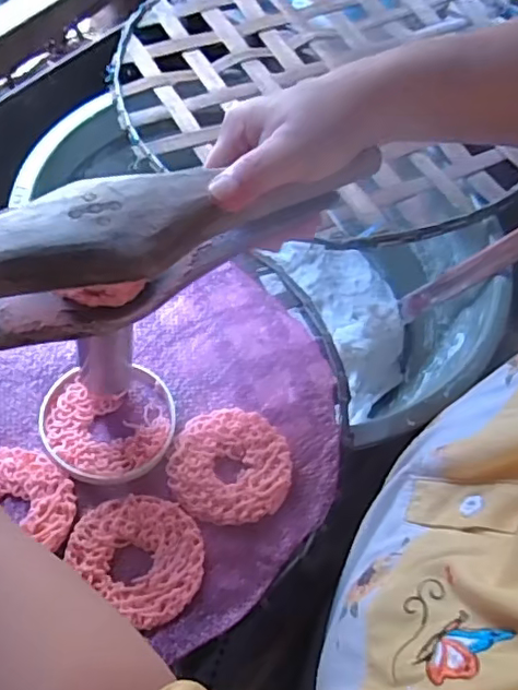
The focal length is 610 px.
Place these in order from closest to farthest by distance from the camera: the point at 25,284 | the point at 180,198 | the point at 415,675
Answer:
the point at 415,675 < the point at 25,284 < the point at 180,198

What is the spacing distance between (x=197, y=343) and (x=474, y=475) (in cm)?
21.3

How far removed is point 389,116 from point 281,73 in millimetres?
323

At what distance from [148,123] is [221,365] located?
0.266 metres

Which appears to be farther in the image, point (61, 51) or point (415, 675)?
point (61, 51)

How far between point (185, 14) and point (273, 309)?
1.249 ft

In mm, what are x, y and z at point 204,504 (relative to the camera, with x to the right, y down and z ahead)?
(-34, 98, 361)

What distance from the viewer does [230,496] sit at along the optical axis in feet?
1.201

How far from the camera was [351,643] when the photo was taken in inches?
11.09

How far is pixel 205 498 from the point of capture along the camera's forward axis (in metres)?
0.363

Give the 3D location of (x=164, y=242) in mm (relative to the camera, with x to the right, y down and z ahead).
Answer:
(-46, -47, 295)

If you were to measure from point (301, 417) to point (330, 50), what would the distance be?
419 mm

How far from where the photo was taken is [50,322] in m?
0.297

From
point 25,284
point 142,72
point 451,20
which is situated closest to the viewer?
point 25,284

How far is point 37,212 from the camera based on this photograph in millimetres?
284

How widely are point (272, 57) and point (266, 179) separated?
38.7cm

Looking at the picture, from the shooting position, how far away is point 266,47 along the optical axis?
656mm

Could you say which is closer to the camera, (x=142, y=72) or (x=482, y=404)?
(x=482, y=404)

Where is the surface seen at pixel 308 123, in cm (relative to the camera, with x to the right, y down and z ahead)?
(2.3, -10.9, 32.6)

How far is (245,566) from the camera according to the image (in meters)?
0.344

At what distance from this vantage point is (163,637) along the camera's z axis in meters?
0.311

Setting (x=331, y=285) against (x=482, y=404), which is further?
(x=331, y=285)

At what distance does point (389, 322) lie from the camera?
0.583 m
